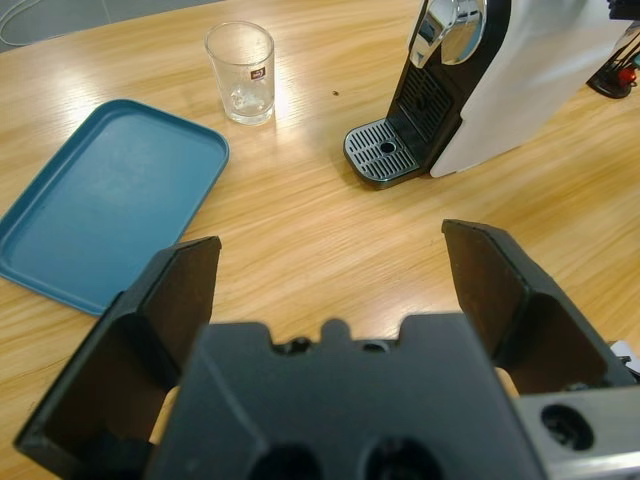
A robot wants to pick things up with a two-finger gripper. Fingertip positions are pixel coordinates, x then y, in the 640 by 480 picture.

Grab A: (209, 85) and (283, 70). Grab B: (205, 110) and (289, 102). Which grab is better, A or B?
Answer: A

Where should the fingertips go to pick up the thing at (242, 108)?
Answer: [[202, 69], [281, 67]]

